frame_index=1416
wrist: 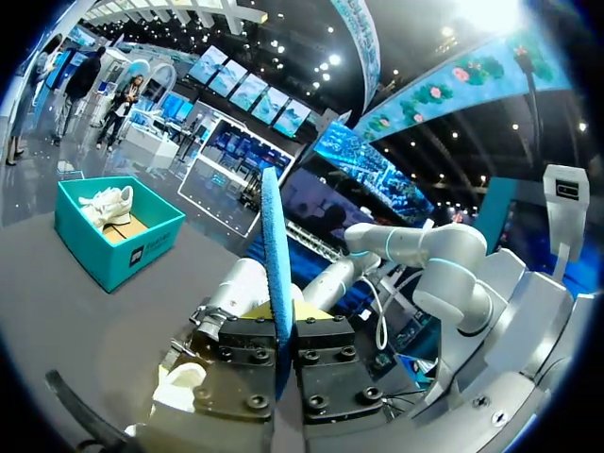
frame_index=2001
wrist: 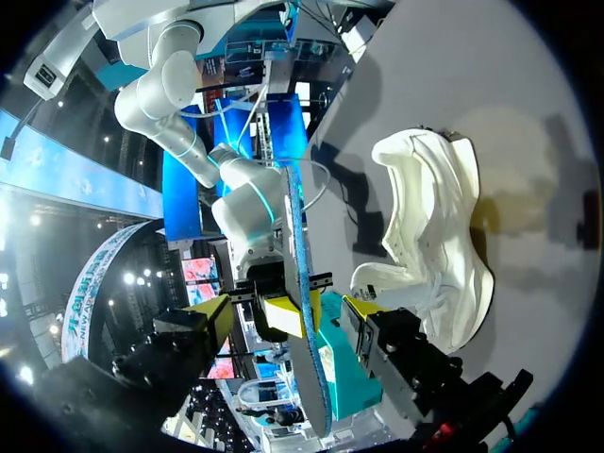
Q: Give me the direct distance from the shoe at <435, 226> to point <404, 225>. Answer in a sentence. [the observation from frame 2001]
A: Point <404, 225> lies at a distance from the shoe at <435, 226> of about 0.07 metres.
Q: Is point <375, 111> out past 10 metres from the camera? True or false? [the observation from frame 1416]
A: False.
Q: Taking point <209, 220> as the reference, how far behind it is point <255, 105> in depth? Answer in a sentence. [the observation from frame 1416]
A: The depth of point <255, 105> exceeds that of point <209, 220> by 1.98 metres.
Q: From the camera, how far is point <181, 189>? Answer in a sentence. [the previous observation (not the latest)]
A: Point <181, 189> sits 3.92 metres from the camera.
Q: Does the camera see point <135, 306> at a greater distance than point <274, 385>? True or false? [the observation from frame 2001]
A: False.
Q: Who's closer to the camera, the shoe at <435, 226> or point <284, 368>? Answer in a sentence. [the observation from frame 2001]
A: Between the shoe at <435, 226> and point <284, 368>, the one that comes first in depth is the shoe at <435, 226>.
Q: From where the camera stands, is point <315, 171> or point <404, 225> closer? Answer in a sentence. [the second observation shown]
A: Comparing how far point <315, 171> and point <404, 225> are from the camera, the nearer is point <404, 225>.
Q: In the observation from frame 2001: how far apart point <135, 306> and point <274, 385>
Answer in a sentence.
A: In the real scene, point <135, 306> and point <274, 385> are separated by 4.44 metres, point to point.
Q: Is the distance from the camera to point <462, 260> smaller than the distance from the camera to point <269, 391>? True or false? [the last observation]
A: True.
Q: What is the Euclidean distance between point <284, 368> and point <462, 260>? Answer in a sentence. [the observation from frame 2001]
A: A straight line from point <284, 368> to point <462, 260> would be 5.75 metres long.
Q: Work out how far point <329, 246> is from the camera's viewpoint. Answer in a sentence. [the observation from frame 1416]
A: Measured from the camera, point <329, 246> is 2.51 metres away.
